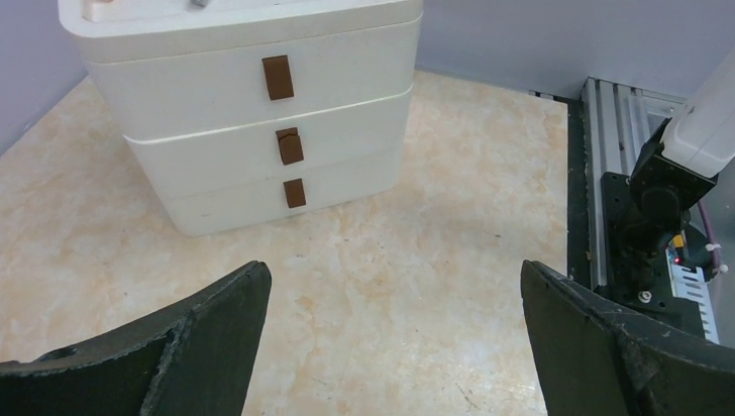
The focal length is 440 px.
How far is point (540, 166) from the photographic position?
23.28 inches

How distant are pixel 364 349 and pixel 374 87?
0.840 feet

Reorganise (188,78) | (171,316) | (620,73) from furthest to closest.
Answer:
(620,73) → (188,78) → (171,316)

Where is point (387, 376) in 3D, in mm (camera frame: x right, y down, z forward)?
(20, 163, 420)

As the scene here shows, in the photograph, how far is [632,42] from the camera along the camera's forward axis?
65.0cm

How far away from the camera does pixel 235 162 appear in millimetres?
427

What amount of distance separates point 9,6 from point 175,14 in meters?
0.363

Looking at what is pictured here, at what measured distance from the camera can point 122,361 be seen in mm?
73

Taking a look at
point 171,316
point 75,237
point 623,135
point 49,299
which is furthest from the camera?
point 623,135

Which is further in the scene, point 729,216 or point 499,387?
point 729,216

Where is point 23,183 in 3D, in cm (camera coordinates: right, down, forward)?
(-40.8, -2.9, 54.1)

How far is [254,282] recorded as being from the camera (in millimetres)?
137

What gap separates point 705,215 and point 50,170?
0.830 meters

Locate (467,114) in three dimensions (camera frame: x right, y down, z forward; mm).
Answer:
(151, -140, 648)

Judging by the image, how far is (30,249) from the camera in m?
0.488

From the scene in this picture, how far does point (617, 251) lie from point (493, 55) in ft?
1.302

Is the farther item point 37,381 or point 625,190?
point 625,190

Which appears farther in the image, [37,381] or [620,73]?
[620,73]

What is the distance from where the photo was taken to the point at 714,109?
1.156 feet

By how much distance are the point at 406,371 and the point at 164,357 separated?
37.1cm

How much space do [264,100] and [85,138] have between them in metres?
0.346

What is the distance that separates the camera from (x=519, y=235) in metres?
0.523

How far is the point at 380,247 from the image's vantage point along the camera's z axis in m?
0.506
